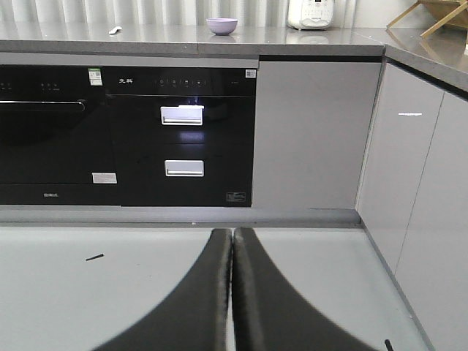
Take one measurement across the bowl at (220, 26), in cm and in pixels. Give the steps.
True size ≈ 11.0 cm
Edge pixels: (208, 26), (235, 26)
Size in the image = 235 - 208 = 27 px
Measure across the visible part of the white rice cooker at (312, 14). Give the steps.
True size ≈ 21.2 cm
Edge pixels: (288, 14), (333, 14)
Size in the image = 333 - 288 = 45 px
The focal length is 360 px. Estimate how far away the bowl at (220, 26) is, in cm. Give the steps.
Distance from the camera = focal length * true size / size in the image = 360 * 11.0 / 27 = 146.7 cm
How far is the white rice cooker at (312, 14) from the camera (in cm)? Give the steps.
Distance from the camera = focal length * true size / size in the image = 360 * 21.2 / 45 = 169.6 cm
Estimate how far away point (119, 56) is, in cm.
133.4
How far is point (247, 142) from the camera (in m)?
1.47
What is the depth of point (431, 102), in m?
1.02
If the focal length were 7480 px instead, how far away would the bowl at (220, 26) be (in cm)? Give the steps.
Distance from the camera = focal length * true size / size in the image = 7480 * 11.0 / 27 = 3047.4 cm
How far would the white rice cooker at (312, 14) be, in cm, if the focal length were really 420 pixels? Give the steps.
Distance from the camera = focal length * true size / size in the image = 420 * 21.2 / 45 = 197.9 cm
